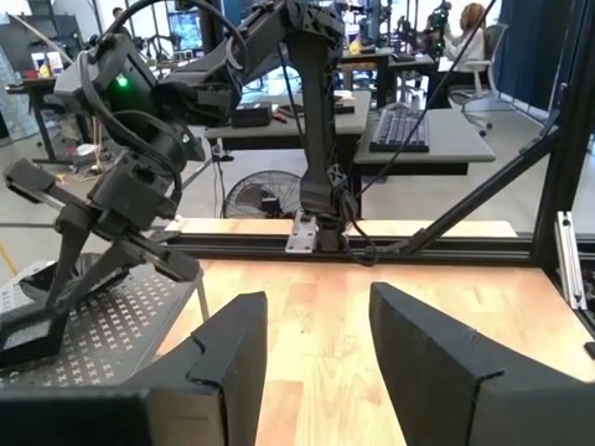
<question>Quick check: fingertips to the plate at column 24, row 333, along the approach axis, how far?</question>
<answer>196 mm</answer>
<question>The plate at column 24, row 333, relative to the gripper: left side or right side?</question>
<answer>left</answer>
